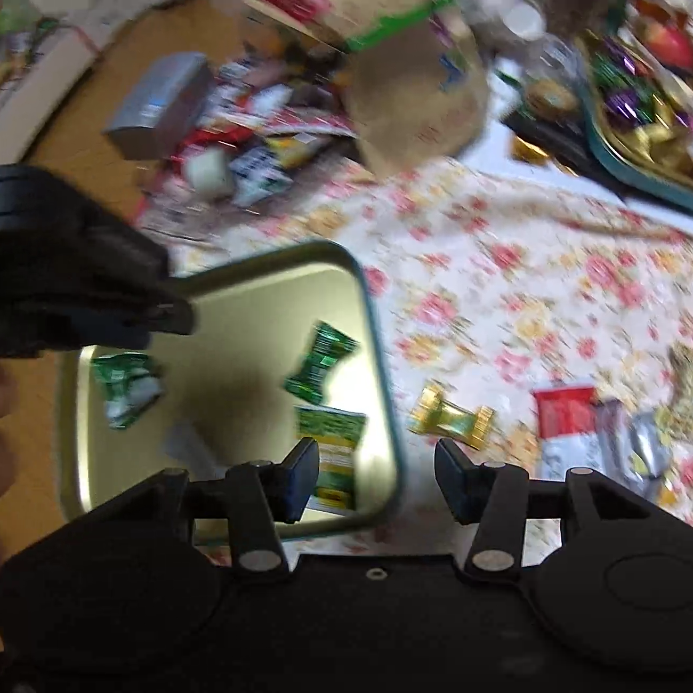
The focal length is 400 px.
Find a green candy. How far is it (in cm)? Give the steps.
Location: (332, 345)
Opposite edges: (301, 398), (339, 331)
Size in pixels = sqrt((339 - 301)^2 + (398 - 331)^2) = 77 px
True size: about 5.7 cm
Distance = focal length * true size / size in pixels = 400 * 5.7 / 77 = 29.6 cm
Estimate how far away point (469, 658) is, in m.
0.037
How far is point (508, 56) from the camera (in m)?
0.345
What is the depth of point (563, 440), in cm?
24.8
